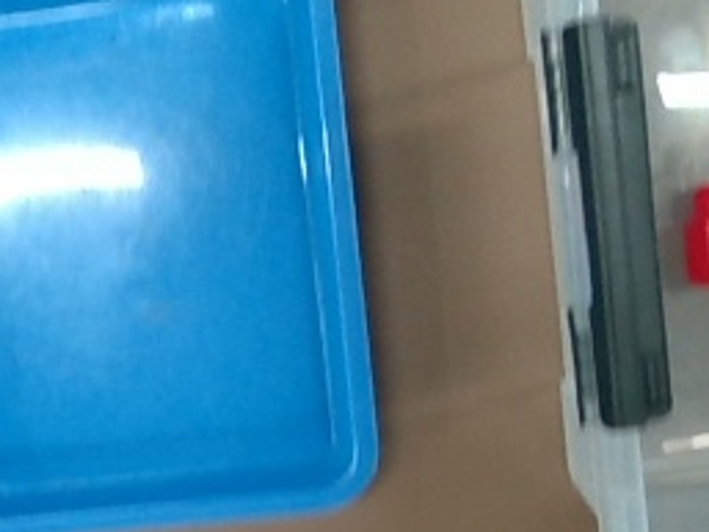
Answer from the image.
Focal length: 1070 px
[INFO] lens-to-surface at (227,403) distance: 645 millimeters
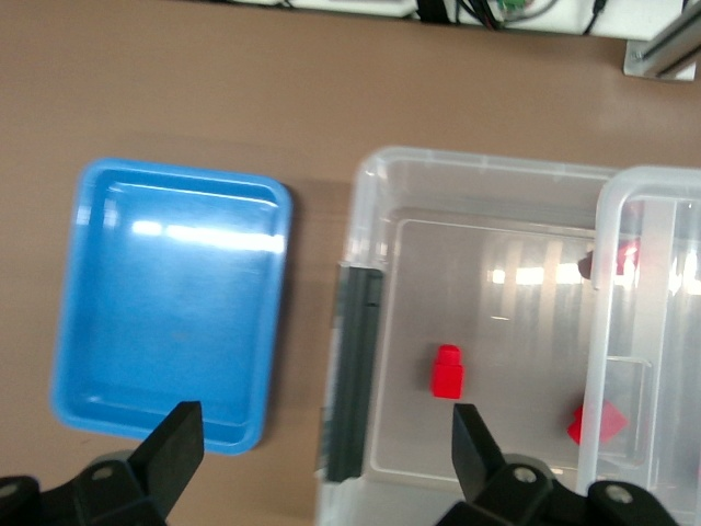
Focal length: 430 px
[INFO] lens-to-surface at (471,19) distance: 508 millimeters
